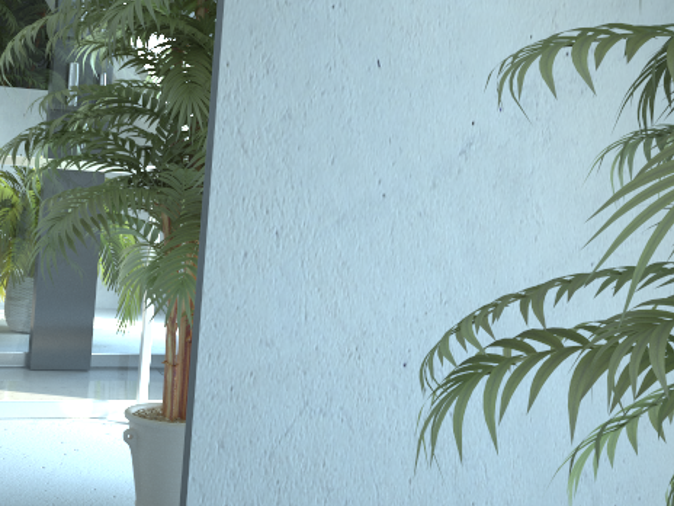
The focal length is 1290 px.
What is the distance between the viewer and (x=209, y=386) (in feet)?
6.90

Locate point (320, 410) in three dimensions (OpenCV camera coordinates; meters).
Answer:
(-0.03, 0.26, 2.20)

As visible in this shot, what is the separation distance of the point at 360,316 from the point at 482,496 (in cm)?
41

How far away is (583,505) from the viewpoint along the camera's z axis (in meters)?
2.45

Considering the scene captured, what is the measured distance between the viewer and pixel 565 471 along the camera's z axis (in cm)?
243

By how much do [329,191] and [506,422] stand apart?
55cm

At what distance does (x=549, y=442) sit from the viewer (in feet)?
7.90

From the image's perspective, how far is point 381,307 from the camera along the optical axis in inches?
87.7

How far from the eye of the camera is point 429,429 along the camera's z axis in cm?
229

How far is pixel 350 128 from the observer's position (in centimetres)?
217

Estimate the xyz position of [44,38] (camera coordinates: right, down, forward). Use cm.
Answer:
(-45, -33, 194)

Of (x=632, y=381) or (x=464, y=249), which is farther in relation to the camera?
(x=464, y=249)

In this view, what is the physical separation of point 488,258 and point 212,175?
546 mm

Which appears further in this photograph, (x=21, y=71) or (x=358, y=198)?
(x=358, y=198)

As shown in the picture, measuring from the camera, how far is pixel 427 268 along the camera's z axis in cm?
226

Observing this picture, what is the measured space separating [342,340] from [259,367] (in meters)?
0.16

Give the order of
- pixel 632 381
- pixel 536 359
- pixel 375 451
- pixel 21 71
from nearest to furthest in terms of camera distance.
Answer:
pixel 632 381, pixel 536 359, pixel 21 71, pixel 375 451

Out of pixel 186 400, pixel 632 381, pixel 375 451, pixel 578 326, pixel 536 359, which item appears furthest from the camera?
pixel 375 451

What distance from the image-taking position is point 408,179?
223cm

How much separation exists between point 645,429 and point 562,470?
196 mm

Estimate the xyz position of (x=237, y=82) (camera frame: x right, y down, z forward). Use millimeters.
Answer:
(-162, -277, 2075)

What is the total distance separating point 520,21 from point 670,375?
29.3 inches

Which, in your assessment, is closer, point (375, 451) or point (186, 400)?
point (186, 400)
